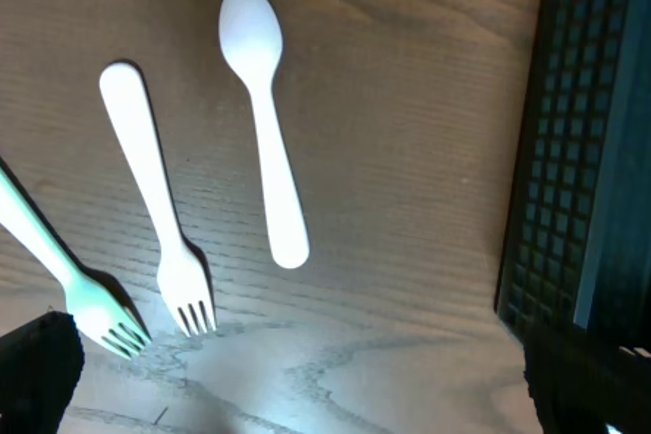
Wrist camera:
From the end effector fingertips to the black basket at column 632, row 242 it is 30 centimeters.
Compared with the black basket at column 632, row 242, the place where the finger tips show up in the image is lower.
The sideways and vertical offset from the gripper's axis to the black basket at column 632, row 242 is 21 centimeters to the right and 10 centimeters down.
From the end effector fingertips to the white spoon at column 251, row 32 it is 20 centimeters.
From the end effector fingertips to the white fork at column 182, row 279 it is 19 centimeters.
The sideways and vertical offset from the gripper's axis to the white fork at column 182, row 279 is 6 centimeters to the left and 10 centimeters down.
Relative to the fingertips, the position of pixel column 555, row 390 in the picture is lower.
